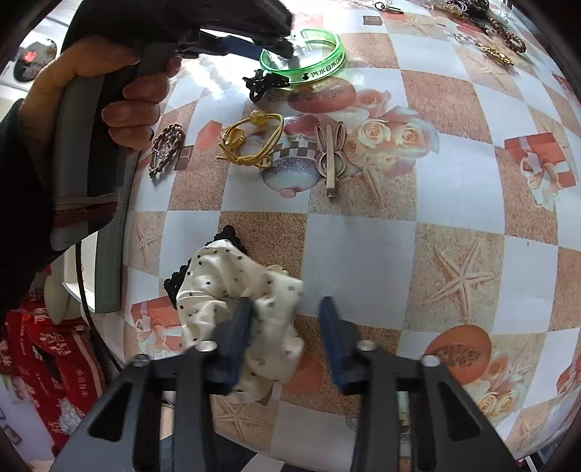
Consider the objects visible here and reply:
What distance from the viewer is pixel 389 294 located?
4.54 inches

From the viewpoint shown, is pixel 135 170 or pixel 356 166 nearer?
pixel 356 166

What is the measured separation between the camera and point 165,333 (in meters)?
0.176

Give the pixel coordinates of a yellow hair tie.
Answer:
(250, 140)

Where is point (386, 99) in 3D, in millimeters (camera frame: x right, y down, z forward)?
(73, -106, 121)

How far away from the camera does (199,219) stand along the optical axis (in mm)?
169

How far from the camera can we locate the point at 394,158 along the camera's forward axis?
0.389 feet

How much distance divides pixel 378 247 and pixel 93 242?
0.270 meters

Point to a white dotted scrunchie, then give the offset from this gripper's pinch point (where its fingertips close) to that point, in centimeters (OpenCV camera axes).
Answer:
[250, 291], offset (-1.9, -1.3, -1.1)

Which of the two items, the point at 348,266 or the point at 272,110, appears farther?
the point at 272,110

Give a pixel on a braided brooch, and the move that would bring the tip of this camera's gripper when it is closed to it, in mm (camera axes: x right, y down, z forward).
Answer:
(165, 147), offset (-129, -144, 68)

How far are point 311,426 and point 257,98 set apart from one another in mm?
256

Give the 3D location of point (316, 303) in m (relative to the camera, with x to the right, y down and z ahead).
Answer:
(0.019, 0.033, 0.130)

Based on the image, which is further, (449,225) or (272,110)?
(272,110)

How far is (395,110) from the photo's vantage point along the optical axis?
0.389ft

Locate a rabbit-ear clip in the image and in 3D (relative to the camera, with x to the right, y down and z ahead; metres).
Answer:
(330,155), at (0.029, -0.058, 0.130)

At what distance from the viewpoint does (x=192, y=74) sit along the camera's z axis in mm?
206

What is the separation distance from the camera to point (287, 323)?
4.42 inches

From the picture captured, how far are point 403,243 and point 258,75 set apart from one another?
0.168m

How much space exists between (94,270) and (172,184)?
0.131 meters

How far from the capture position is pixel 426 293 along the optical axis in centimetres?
10.7
